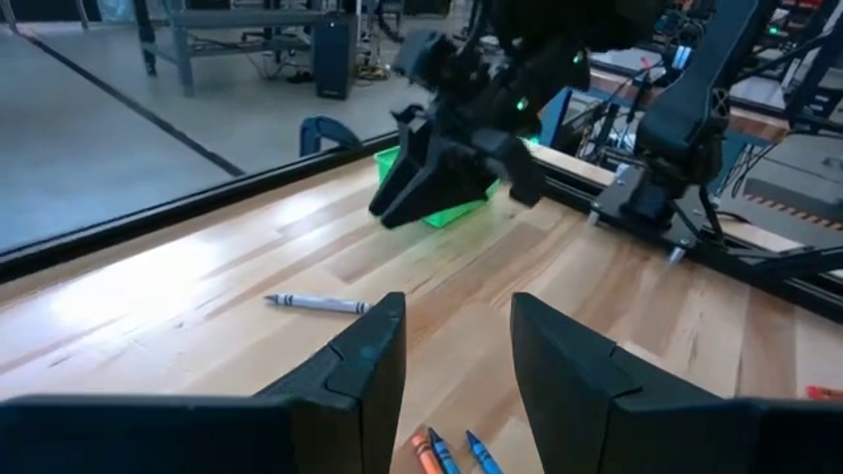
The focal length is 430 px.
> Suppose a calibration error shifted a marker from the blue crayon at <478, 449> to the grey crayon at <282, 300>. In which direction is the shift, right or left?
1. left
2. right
1
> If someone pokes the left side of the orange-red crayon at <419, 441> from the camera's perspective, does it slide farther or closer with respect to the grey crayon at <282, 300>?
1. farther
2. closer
1
